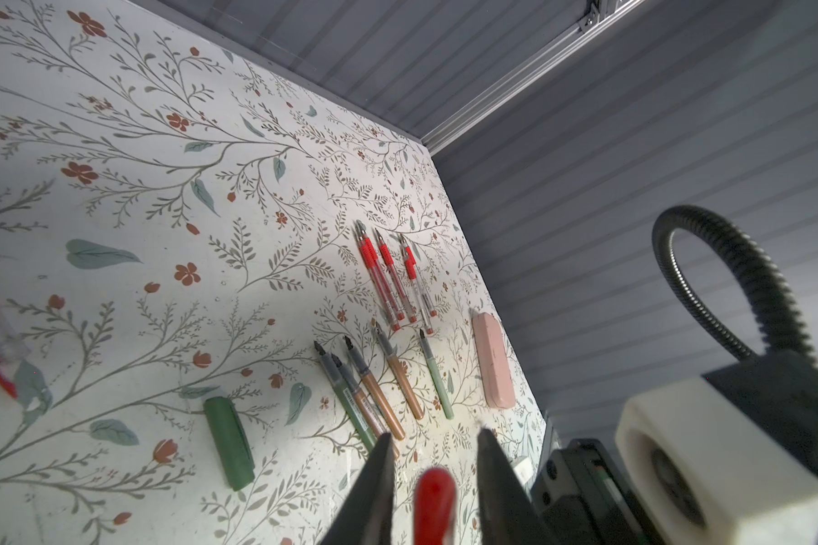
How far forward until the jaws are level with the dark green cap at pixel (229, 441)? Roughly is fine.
0.07 meters
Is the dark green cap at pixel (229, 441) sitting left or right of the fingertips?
left
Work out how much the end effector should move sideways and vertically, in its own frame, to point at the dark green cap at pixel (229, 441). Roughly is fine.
0.13 meters to the left, 0.09 meters down
